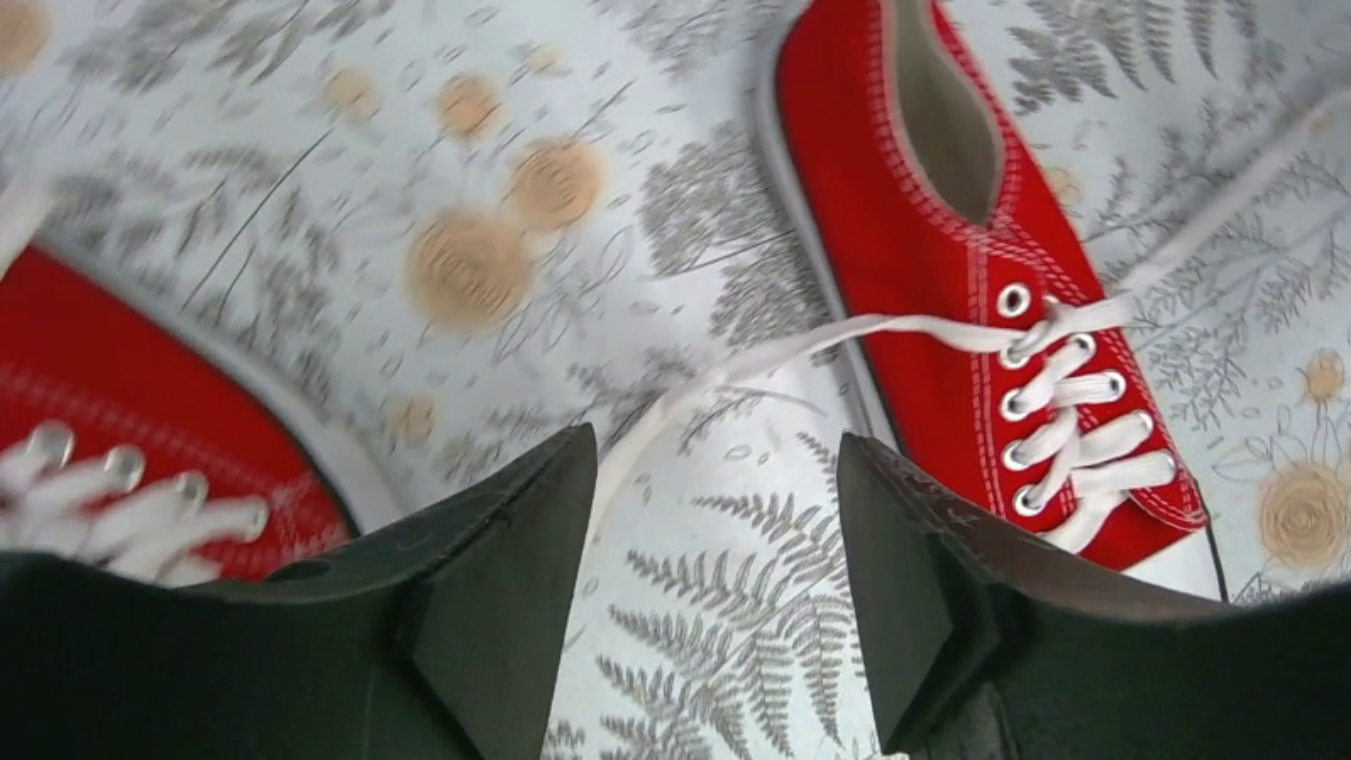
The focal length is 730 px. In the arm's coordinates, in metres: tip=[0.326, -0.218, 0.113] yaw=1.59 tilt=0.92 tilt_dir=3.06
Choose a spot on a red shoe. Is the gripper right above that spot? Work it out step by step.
Red shoe: at (187, 479)
Going straight down, the gripper lands at: (677, 427)
Gap right in the image ~ -0.134 m
Gap up in the image ~ -0.011 m
Image right, in the arm's axes = (cos(yaw), sin(yaw)) = (cos(1.59), sin(1.59)) = (-0.019, 1.000)
Image up, in the arm's axes = (-sin(yaw), cos(yaw)) = (-1.000, -0.019)
Move = gap right * image right + gap up * image up = -0.134 * (-0.019, 1.000) + (-0.011) * (-1.000, -0.019) = (0.014, -0.134) m
Goal = tip + move = (0.326, -0.218) + (0.014, -0.134) = (0.340, -0.352) m
Distance to move = sqrt(0.014**2 + (-0.134)**2) = 0.135 m
Lined up (within 0.02 m)? 0.135 >= 0.02, so no
